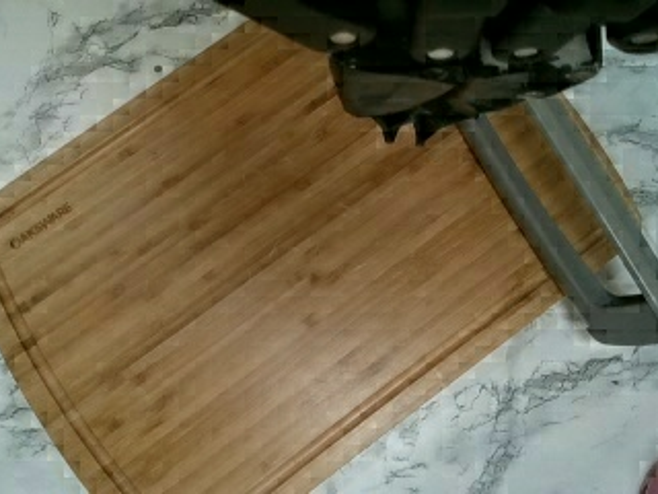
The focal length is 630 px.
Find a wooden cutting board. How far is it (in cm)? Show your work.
Position in the image: (241, 287)
Opposite edges: (40, 417), (457, 134)
Size in the image = sqrt((457 - 40)^2 + (417 - 134)^2) = 504 px
Actual size ≈ 34.7 cm
Distance = focal length * actual size / size in the image = 630 * 34.7 / 504 = 43.4 cm
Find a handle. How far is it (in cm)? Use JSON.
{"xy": [545, 239], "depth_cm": 41.9}
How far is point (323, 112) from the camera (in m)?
0.460
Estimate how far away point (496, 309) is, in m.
0.429
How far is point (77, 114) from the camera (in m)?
0.467
